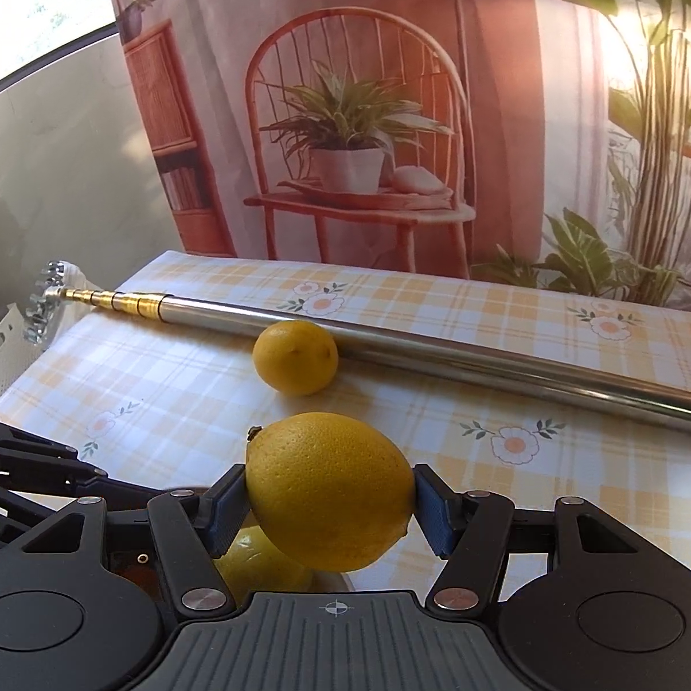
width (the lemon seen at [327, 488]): 4.9 centimetres.
